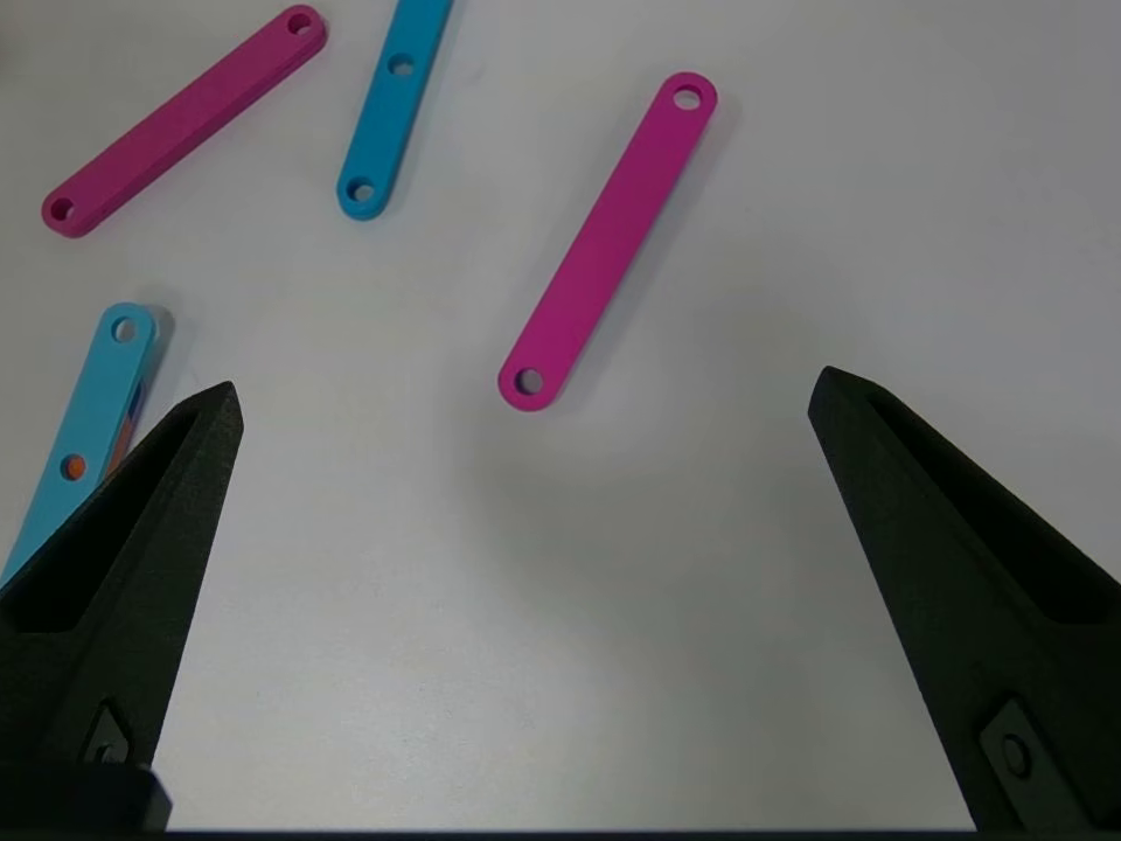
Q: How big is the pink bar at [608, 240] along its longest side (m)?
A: I make the pink bar at [608, 240] about 0.130 metres.
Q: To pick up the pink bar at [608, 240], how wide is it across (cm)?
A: I'd put it at 2.0 centimetres.
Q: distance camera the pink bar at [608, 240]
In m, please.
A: Somewhere near 0.250 metres.
